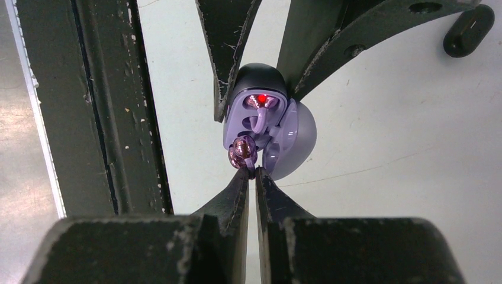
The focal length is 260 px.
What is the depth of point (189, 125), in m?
0.32
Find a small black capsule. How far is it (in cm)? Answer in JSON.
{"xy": [473, 25], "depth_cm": 30.4}
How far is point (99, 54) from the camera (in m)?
0.29
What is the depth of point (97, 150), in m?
0.30
